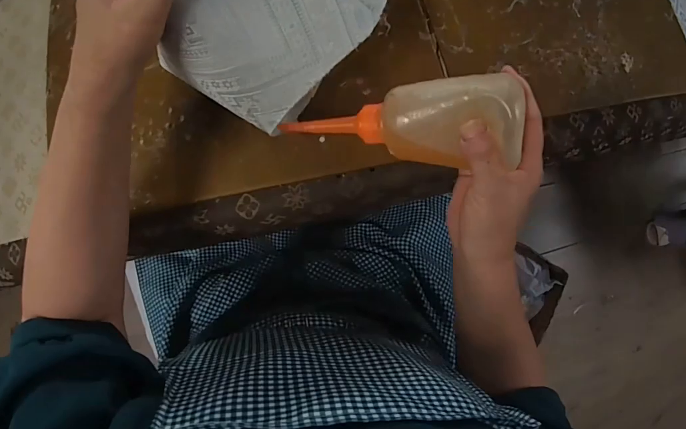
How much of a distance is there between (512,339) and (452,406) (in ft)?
0.38

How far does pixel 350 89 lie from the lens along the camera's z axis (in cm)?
35.9

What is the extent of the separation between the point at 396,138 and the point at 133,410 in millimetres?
255

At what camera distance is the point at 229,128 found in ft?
1.15

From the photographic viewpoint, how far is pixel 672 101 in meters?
0.38

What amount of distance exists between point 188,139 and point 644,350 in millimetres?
1442

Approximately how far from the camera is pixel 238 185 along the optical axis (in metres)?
0.35

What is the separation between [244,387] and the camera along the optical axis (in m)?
0.25

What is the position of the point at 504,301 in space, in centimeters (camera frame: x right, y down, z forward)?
(13.6, 7.4, 31.9)

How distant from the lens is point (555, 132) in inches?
14.70

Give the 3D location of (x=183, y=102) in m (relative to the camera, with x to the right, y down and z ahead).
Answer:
(-0.147, -0.104, 0.349)

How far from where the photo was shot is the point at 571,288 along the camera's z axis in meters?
1.13

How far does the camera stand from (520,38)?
1.202 ft

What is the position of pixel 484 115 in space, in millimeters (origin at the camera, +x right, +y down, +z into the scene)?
(96, -65, 257)

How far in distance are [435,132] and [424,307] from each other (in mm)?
301

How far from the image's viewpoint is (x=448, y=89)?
264mm
